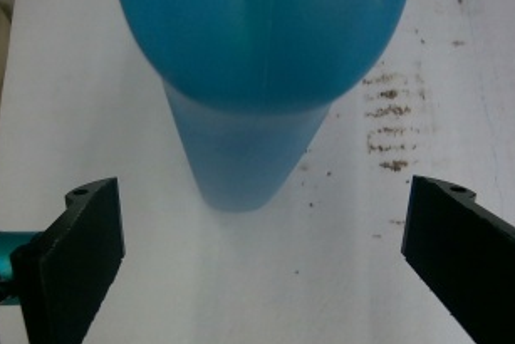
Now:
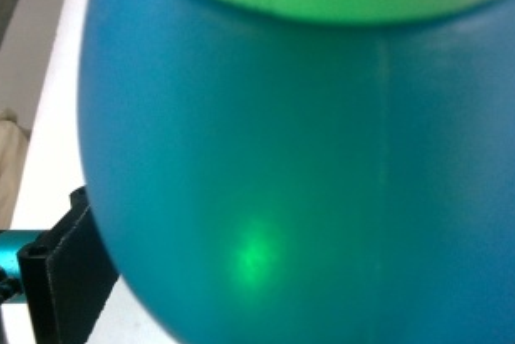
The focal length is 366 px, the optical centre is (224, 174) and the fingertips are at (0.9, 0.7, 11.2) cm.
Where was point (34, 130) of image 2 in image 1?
[14, 12]
